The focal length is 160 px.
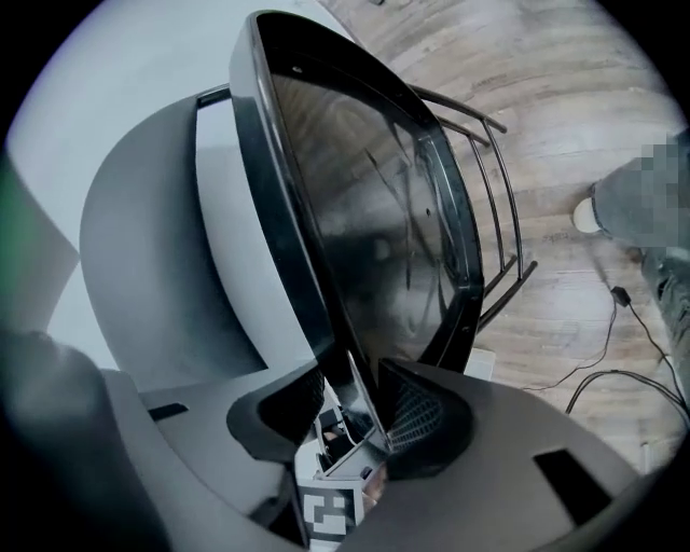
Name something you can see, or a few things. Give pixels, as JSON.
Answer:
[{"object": "glossy underside", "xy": [377, 205]}]

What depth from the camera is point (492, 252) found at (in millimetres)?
480

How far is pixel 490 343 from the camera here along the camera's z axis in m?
0.62

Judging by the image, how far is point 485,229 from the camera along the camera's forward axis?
0.48 m

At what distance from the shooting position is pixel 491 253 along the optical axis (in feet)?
1.59

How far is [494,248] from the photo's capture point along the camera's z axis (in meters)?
0.47
